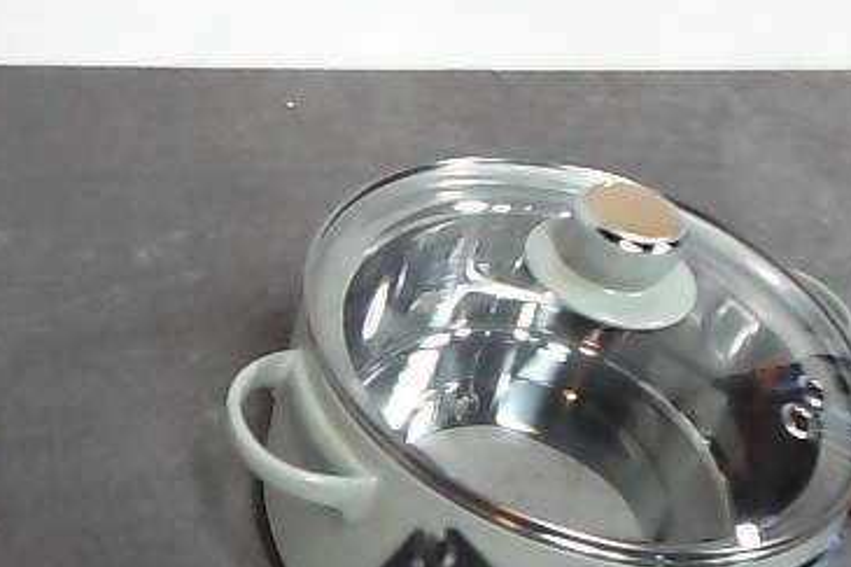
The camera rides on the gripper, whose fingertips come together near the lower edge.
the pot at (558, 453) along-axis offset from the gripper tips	36.6 centimetres
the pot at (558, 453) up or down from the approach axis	down
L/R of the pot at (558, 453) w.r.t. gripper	right
